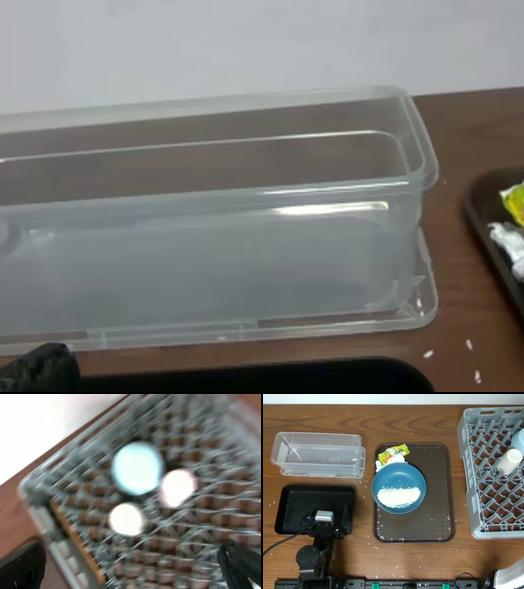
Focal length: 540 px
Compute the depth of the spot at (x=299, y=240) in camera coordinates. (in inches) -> 11.4 in
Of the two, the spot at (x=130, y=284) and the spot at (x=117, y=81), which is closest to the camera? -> the spot at (x=130, y=284)
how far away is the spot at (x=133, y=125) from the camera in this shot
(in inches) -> 15.4 in
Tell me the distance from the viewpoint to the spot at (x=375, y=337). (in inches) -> 12.2 in
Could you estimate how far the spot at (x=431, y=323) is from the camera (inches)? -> 12.4 in
